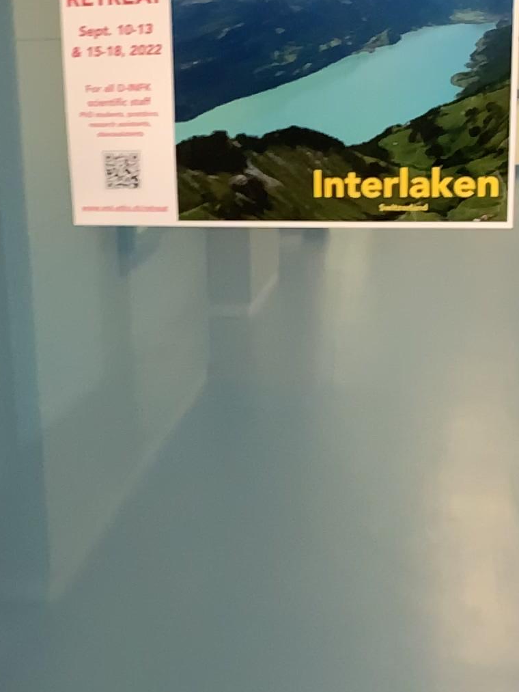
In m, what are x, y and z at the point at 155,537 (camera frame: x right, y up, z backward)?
(-0.34, -0.61, -3.59)

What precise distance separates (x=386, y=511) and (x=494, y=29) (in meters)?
2.94

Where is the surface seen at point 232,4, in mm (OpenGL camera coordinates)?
(-24, 316, -996)

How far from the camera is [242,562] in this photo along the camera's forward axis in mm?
3414

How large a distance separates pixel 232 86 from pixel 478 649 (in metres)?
2.27

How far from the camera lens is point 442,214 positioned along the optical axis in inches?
39.4

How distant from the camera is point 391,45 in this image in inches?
38.5

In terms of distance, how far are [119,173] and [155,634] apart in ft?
7.10

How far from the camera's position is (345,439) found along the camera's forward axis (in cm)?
438

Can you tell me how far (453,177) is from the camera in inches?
39.2

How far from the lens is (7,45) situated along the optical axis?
9.09 feet

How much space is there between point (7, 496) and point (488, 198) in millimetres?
2399

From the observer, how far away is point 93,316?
11.5 ft

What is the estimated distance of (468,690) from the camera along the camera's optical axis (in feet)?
9.13

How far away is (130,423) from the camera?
155 inches

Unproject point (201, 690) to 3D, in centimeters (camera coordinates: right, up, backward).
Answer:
(-14, -84, -276)
